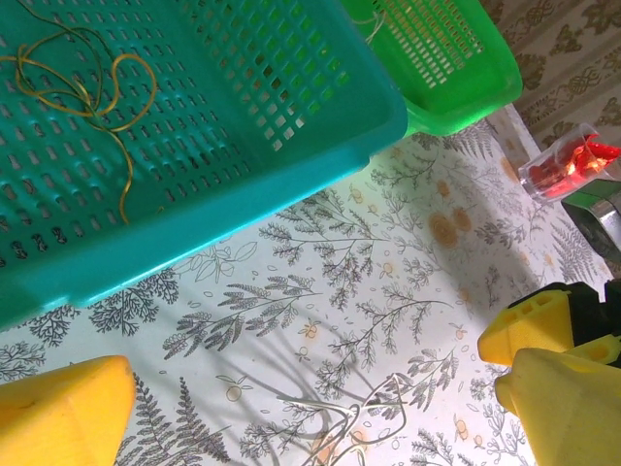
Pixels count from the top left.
Query: how far to strafe and how far to raise or lower to aim at the teal basket seen at (x=277, y=104)
Result: Left: 2.8 cm; up: 3.8 cm
Query: how far to strafe and how far to raise or lower to aim at the green basket seen at (x=449, y=60)
Result: Right: 15.2 cm; up: 6.2 cm
Query: Where's the floral table cover seen at (x=378, y=279) relative to the claw, left or right?
Result: Right
Query: How far does the hand need to go straight ahead to be even with the teal basket seen at (x=277, y=104)?
Result: Approximately 20.6 cm
Query: How far in the gripper's pointing direction does the floral table cover seen at (x=378, y=279) lie beyond the fingertips?
Result: Approximately 18.8 cm
Query: How far must you still advance to be level with the green basket seen at (x=449, y=60)?
Result: Approximately 40.4 cm
